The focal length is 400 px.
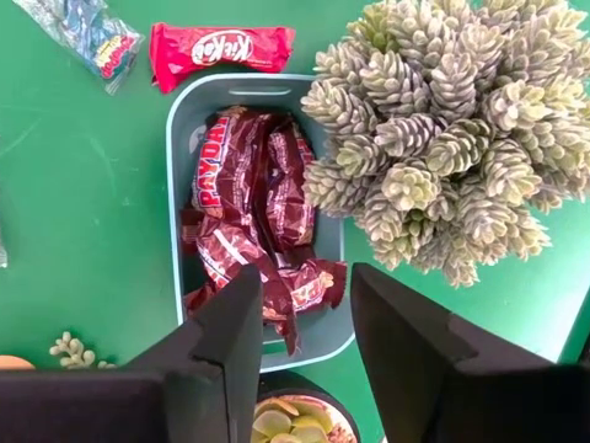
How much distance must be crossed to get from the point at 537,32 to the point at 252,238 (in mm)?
156

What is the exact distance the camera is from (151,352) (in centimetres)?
6.0

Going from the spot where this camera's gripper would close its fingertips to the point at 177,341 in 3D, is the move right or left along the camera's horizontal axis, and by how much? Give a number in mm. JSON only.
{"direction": "left", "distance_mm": 21}

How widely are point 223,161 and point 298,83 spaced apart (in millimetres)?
60

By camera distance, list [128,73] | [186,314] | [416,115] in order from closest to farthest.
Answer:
[416,115], [186,314], [128,73]

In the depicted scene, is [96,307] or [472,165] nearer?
[472,165]

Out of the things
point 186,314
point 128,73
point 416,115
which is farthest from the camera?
point 128,73

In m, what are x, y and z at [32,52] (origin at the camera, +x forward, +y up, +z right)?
(0.208, 0.093, -0.145)

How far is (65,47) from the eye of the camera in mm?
211

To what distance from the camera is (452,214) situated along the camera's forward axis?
178 millimetres

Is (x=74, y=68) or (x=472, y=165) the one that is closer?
(x=472, y=165)

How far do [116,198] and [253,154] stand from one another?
0.09 metres

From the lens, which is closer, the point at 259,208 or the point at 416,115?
the point at 416,115

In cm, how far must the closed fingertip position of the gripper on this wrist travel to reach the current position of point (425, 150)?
9.0

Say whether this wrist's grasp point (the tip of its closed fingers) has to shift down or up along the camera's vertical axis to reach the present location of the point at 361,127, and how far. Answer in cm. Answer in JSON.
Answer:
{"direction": "up", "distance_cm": 5.9}

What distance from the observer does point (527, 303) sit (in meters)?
0.36

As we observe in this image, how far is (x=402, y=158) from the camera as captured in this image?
169 mm

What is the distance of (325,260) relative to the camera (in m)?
0.24

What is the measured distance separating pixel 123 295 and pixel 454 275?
189 millimetres

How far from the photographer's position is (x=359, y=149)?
174mm

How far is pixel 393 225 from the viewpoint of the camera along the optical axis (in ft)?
0.59

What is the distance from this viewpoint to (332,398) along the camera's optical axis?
0.774ft

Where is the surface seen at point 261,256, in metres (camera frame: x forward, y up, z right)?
(0.211, -0.019, -0.018)

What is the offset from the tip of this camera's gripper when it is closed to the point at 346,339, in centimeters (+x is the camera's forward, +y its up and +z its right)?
(12.2, -4.9, 2.6)

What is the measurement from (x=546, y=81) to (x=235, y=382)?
17.5cm

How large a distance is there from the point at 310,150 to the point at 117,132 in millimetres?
117

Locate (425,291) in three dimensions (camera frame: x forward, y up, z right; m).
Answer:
(0.322, -0.055, 0.102)
